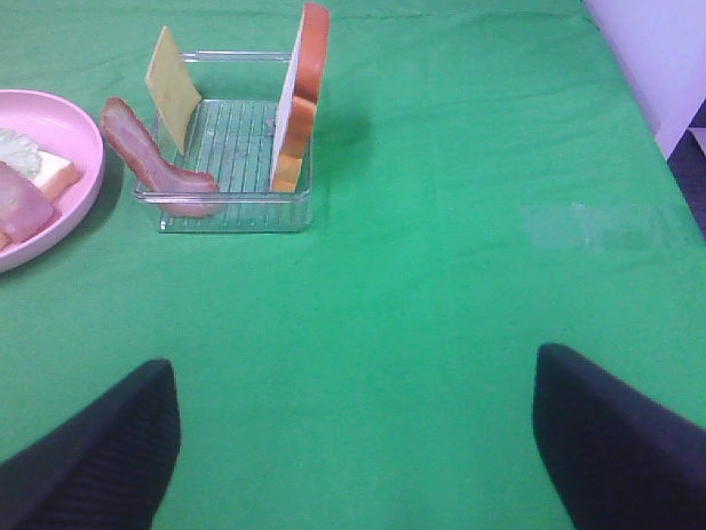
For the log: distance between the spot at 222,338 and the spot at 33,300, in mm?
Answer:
Looks like 142mm.
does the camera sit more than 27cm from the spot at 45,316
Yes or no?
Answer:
Yes
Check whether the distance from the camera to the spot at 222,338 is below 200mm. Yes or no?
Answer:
No
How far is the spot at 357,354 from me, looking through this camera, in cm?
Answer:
The spot at 357,354 sits about 40.0cm away.
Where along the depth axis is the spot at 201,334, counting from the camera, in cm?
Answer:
It's 40.5cm away.
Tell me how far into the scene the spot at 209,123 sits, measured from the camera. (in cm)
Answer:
Somewhere near 54.2cm.
